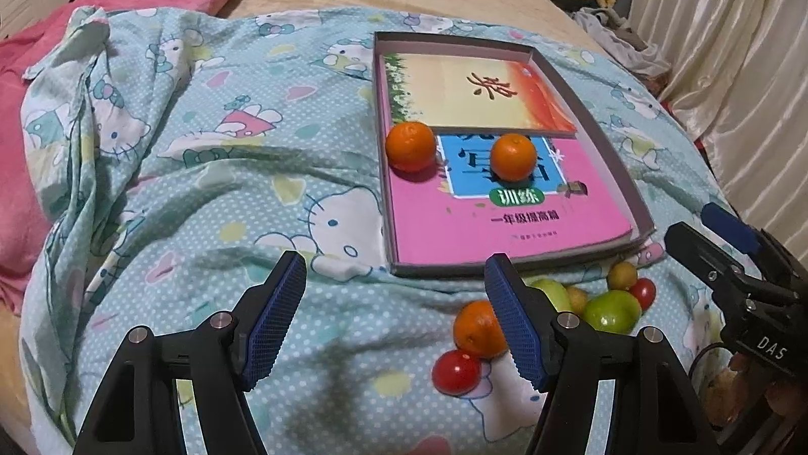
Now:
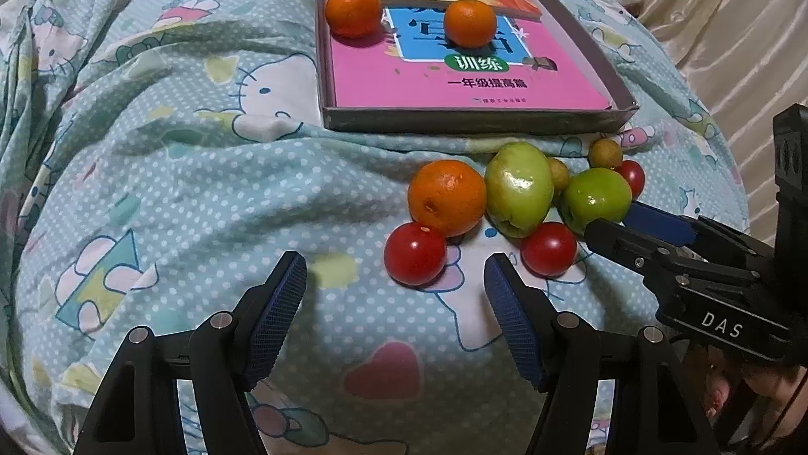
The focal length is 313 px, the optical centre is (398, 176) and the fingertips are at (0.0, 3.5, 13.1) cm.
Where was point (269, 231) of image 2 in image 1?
[345, 357]
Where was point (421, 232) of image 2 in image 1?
[462, 359]
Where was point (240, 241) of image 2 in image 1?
[321, 362]
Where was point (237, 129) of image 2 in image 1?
[315, 268]
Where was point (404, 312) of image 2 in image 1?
[444, 413]
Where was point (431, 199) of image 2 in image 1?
[472, 334]
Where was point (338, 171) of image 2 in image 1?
[402, 313]
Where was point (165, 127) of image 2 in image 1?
[246, 253]
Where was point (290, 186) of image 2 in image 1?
[363, 323]
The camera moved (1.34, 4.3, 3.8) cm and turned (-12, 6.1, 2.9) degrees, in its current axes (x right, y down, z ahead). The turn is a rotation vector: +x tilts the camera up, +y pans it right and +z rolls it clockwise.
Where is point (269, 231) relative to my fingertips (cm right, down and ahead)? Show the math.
Same point in image 1: (345, 357)
Lens distortion: large, but it mostly cancels out here
Without the rotation = (345, 357) rotated by (12, -6.1, -2.9) degrees = (324, 284)
Disparity in x = 324 - 269 = 55 px
Pixels from centre = 324 - 398 = -74 px
Depth = (focal length · move right - pixels from centre · move ahead) / disparity = (313 · 1.34 - (-74) · 3.8) / 55 = (419.42 - (-281.2)) / 55 = 700.62 / 55 = 12.7 cm
Right of the camera ≈ -5.7 cm
Down from the camera ≈ 2.4 cm
From the fingertips = (right, down, depth) - fingertips = (-5.7, 2.4, 12.7) - (0.0, 3.5, 13.1) = (-5.7, -1.1, -0.4) cm
Between the fingers? no
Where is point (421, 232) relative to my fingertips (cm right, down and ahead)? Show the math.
Same point in image 1: (462, 359)
Lens distortion: too large to triangulate
Depth ≈ 13.5 cm
Right of the camera = (x - centre x) · depth / focal length = (421 - 398) · 13.5 / 313 = 1.0 cm
Down from the camera = (y - centre y) · depth / focal length = (232 - 176) · 13.5 / 313 = 2.4 cm
From the fingertips = (right, down, depth) - fingertips = (1.0, 2.4, 13.5) - (0.0, 3.5, 13.1) = (1.0, -1.1, 0.4) cm
Between the fingers? maybe
